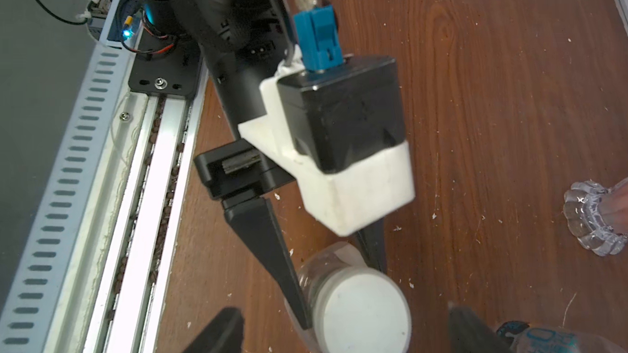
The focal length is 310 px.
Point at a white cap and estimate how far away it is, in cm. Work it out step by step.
Location: (362, 311)
Edge pixels: (314, 324), (411, 324)
Apparent size = 411 - 314 = 97 px
Actual size: about 4.6 cm
Depth = focal length * actual size / apparent size = 310 * 4.6 / 97 = 14.7 cm
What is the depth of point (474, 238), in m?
0.385
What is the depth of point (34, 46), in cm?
35.0
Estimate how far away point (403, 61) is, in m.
0.457
